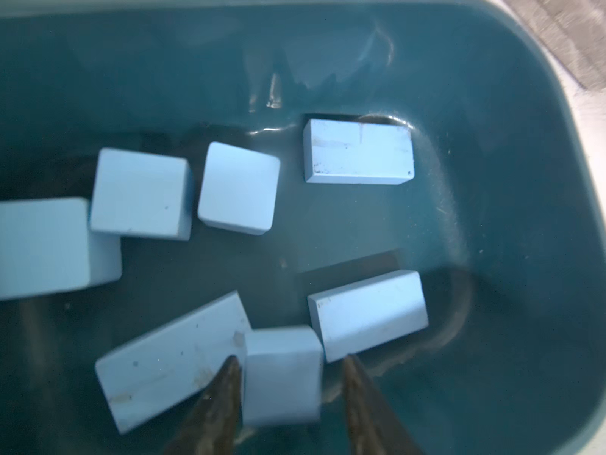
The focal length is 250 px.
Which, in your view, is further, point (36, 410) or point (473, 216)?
point (473, 216)

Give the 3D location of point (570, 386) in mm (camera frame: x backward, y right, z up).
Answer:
(-107, 107, -59)

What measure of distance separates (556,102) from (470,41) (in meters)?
0.04

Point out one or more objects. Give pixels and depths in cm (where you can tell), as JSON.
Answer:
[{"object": "dark teal tub", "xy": [523, 197]}, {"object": "blurred blue cube", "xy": [281, 374], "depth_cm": 9.6}]

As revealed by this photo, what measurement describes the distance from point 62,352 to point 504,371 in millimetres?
199

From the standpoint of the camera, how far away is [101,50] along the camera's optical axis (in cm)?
7.9

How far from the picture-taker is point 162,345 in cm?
10.6

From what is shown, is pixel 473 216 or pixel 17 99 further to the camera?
pixel 473 216

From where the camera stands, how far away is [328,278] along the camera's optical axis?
14.3 centimetres

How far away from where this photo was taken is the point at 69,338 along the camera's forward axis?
0.353ft

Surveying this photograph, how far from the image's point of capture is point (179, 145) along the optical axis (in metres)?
0.13

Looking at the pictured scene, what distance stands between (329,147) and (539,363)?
0.437ft

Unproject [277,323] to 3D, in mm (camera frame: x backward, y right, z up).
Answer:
(-134, -14, -47)

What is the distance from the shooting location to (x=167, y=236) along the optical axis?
9.8 cm

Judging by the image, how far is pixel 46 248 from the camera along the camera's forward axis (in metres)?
0.09

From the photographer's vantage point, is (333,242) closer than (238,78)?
No

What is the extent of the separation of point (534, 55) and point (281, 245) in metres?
0.14

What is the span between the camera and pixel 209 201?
0.10 meters
